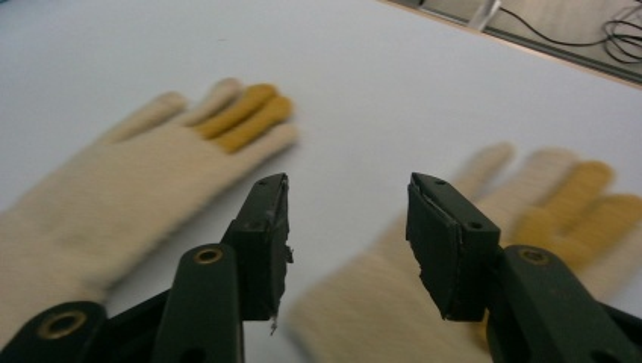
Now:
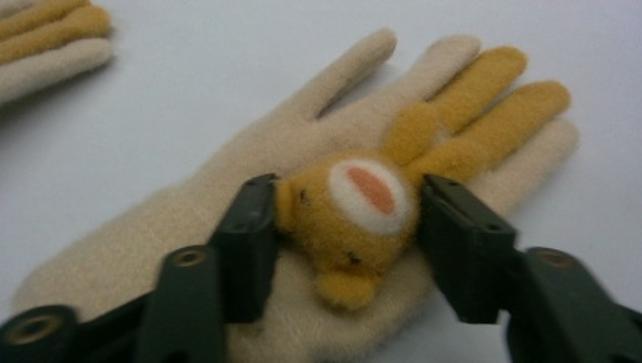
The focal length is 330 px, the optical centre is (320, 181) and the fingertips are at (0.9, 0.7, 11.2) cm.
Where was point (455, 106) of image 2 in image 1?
[562, 211]
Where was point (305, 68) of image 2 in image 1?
[438, 160]
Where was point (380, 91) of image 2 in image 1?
[504, 193]
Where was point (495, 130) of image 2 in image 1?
[593, 233]
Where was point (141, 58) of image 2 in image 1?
[316, 138]
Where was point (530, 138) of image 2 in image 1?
[619, 241]
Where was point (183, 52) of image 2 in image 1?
[347, 136]
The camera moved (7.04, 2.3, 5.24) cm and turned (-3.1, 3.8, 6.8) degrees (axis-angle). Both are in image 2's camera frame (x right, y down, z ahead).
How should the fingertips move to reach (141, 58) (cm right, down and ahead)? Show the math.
Same point in image 1: (316, 138)
Lens distortion: small
Without the rotation = (316, 138) rotated by (3.1, -3.8, -6.8) degrees = (288, 122)
Disparity in x = 288 - 141 = 147 px
Pixels from centre = 288 - 320 = -32 px
Depth = (focal length · move right - pixels from centre · move ahead) / disparity = (330 · 7.04 - (-32) · 5.24) / 147 = (2323.2 - (-167.68)) / 147 = 2490.88 / 147 = 16.9 cm
Right of the camera = (x - centre x) · depth / focal length = (141 - 320) · 16.9 / 330 = -9.2 cm
Down from the camera = (y - centre y) · depth / focal length = (58 - 181) · 16.9 / 330 = -6.3 cm
Offset = (right, down, depth) - fingertips = (-9.2, -6.3, 16.9) - (0.9, 0.7, 11.2) = (-10.1, -7.0, 5.7) cm
Is that point where the fingertips would close? no
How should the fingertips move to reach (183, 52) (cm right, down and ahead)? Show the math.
Same point in image 1: (347, 136)
Lens distortion: small
Without the rotation = (347, 136) rotated by (3.1, -3.8, -6.8) degrees = (319, 116)
Disparity in x = 319 - 183 = 136 px
Pixels from centre = 319 - 320 = -1 px
Depth = (focal length · move right - pixels from centre · move ahead) / disparity = (330 · 7.04 - (-1) · 5.24) / 136 = (2323.2 - (-5.24)) / 136 = 2328.44 / 136 = 17.1 cm
Right of the camera = (x - centre x) · depth / focal length = (183 - 320) · 17.1 / 330 = -7.1 cm
Down from the camera = (y - centre y) · depth / focal length = (52 - 181) · 17.1 / 330 = -6.7 cm
Offset = (right, down, depth) - fingertips = (-7.1, -6.7, 17.1) - (0.9, 0.7, 11.2) = (-8.0, -7.4, 5.9) cm
Is that point where the fingertips would close? no
